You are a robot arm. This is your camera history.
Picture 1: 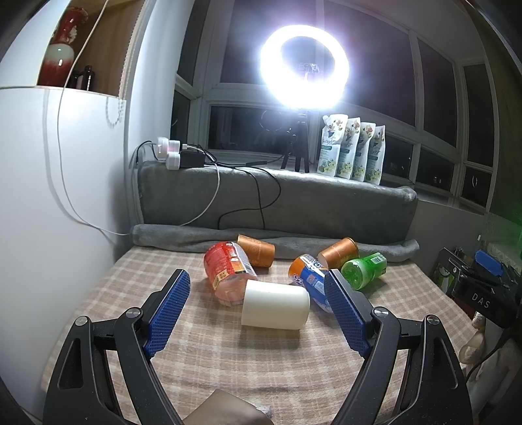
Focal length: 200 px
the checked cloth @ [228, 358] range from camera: 216 mm
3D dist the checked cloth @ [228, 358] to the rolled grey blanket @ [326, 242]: 356 mm
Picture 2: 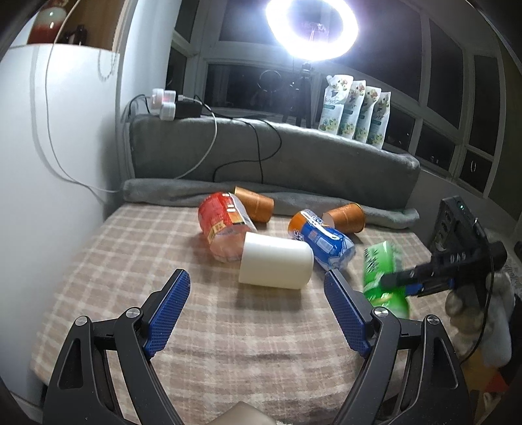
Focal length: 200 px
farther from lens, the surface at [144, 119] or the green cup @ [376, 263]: The surface at [144, 119]
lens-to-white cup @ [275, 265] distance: 244 mm
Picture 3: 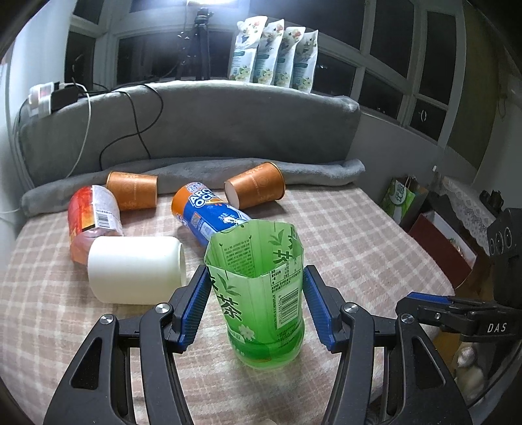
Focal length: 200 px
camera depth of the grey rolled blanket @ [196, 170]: 336 mm
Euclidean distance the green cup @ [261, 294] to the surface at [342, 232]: 263 mm
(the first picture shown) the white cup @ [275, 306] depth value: 254 mm
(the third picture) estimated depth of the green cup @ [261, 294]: 95 mm
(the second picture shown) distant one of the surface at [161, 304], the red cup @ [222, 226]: The red cup @ [222, 226]
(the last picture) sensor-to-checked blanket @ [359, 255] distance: 276 mm
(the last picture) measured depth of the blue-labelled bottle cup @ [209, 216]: 220 mm
